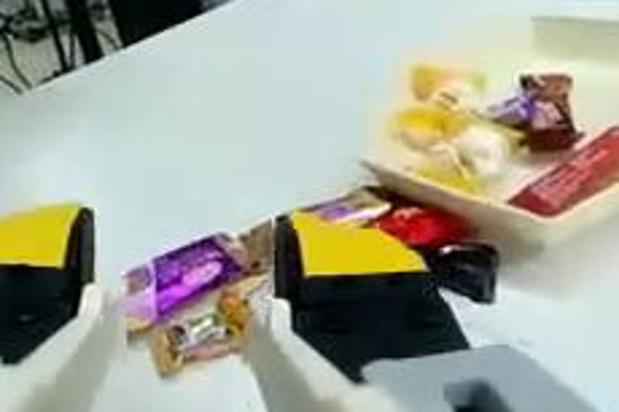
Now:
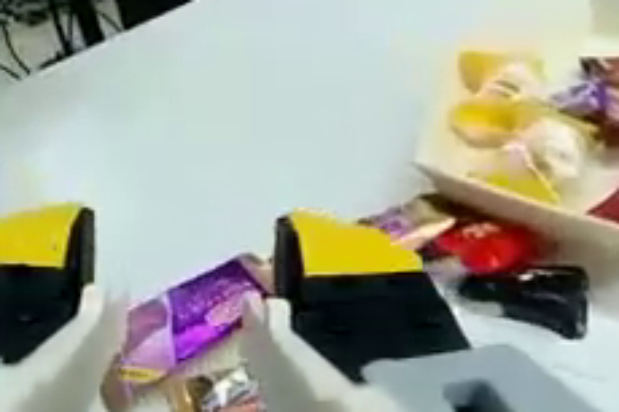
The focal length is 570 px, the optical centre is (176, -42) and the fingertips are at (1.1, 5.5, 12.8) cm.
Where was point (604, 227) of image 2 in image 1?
[514, 214]
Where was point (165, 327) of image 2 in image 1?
[149, 287]
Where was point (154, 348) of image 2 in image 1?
[138, 303]
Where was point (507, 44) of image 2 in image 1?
[456, 62]
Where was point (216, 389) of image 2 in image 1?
[188, 333]
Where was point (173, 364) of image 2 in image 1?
[155, 316]
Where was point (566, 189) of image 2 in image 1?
[488, 183]
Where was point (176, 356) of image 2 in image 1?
[157, 309]
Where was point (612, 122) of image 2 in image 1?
[535, 130]
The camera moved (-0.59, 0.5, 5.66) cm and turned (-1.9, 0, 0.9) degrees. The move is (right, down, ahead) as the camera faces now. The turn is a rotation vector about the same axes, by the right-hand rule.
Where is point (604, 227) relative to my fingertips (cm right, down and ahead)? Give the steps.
In image 1: (514, 214)
Lens distortion: too large to triangulate
Depth by eye ≈ 13.4 cm
Right of the camera ≈ 14.3 cm
Down from the camera ≈ 9.0 cm
Offset = (right, down, depth) - fingertips = (14.3, 9.0, 13.4) - (1.1, 5.5, 12.8) = (13.2, 3.5, 0.6) cm
Between the fingers? no
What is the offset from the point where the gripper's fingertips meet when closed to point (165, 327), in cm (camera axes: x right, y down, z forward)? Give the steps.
In image 1: (149, 287)
Lens distortion: too large to triangulate
Depth by eye ≈ 18.6 cm
Right of the camera ≈ -0.4 cm
Down from the camera ≈ 14.2 cm
Offset = (right, down, depth) - fingertips = (-0.4, 14.2, 18.6) - (1.1, 5.5, 12.8) = (-1.5, 8.7, 5.8) cm
Between the fingers? no
